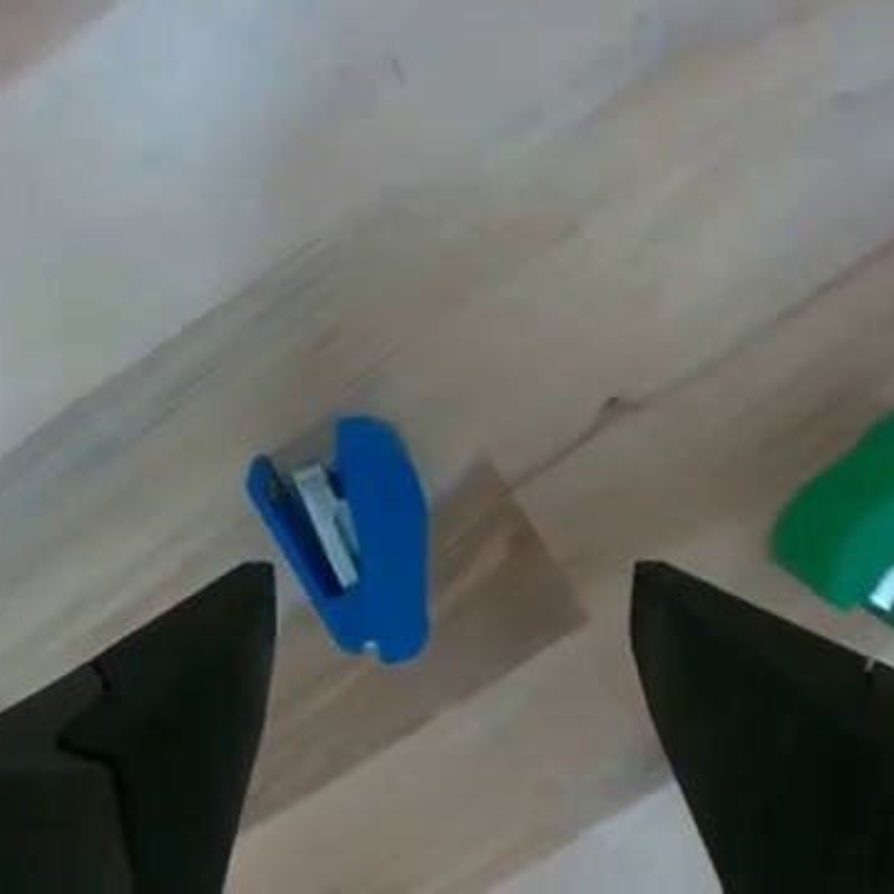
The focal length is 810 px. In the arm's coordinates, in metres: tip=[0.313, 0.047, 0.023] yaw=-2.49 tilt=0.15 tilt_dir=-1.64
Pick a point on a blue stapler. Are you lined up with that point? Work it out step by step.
Blue stapler: pixel (343, 510)
Where the gripper would land: (438, 548)
Offset right in the image: about -0.014 m
Offset up in the image: about 0.006 m
Image right, in the arm's axes = (cos(yaw), sin(yaw)) = (cos(-2.49), sin(-2.49)) = (-0.795, -0.606)
Image up, in the arm's axes = (-sin(yaw), cos(yaw)) = (0.606, -0.795)
Move = offset right * image right + offset up * image up = -0.014 * (-0.795, -0.606) + 0.006 * (0.606, -0.795) = (0.015, 0.004) m
New position = tip + move = (0.313, 0.047) + (0.015, 0.004) = (0.328, 0.051) m
Distance to move = sqrt(0.015^2 + 0.004^2) = 0.016 m
Lined up (within 0.02 m)? 0.016 < 0.02, so yes
